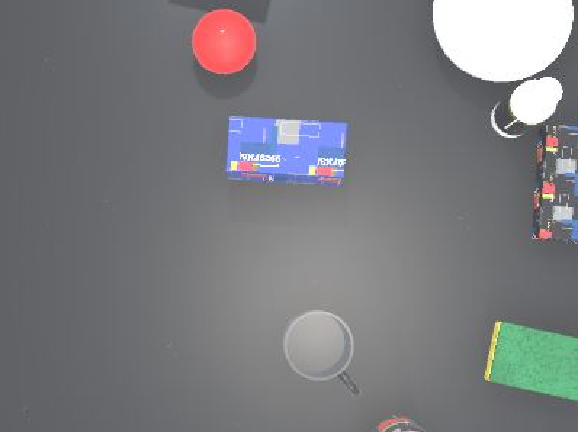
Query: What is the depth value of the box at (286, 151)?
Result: 104.1 centimeters
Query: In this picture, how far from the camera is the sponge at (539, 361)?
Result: 107.9 centimeters
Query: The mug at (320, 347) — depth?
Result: 109.8 centimeters
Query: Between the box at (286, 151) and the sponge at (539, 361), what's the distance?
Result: 38.0 centimeters
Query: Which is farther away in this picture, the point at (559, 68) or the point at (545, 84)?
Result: the point at (559, 68)
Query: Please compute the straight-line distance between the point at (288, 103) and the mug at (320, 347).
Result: 29.6 centimeters
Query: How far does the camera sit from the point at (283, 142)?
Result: 104.2 centimeters
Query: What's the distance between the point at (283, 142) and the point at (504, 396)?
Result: 39.9 centimeters
